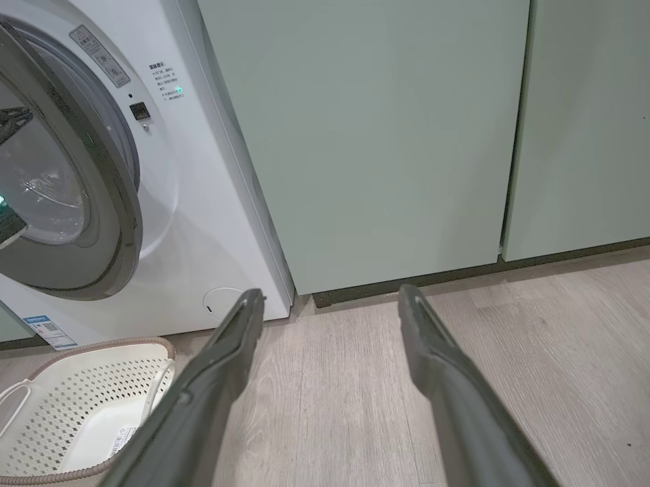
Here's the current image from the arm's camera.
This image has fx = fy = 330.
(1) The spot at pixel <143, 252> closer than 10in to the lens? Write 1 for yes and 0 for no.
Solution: 0
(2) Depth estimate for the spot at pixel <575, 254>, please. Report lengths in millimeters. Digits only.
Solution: 720
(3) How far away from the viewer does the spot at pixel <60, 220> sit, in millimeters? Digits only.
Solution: 570
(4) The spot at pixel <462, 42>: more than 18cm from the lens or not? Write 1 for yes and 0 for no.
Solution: 1
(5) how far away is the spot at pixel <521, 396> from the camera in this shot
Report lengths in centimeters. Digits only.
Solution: 52.1
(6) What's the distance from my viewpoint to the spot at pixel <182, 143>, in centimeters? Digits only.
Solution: 49.0
